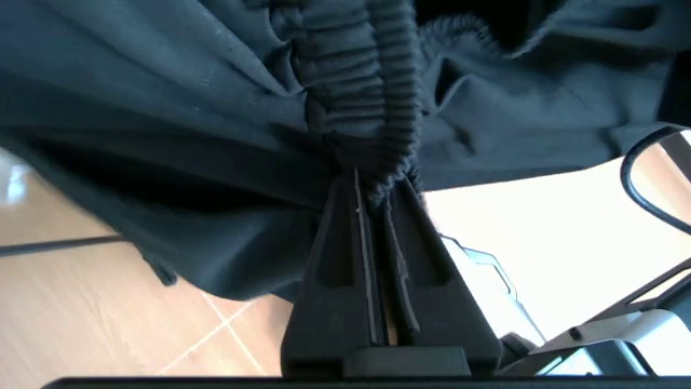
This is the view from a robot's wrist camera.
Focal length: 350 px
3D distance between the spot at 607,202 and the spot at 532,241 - 0.32m.
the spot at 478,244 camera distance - 1.24m.
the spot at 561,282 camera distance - 1.23m.
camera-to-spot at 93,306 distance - 1.18m.
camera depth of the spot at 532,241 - 1.24m.
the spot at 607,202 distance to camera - 1.26m.
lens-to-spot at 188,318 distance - 1.17m.
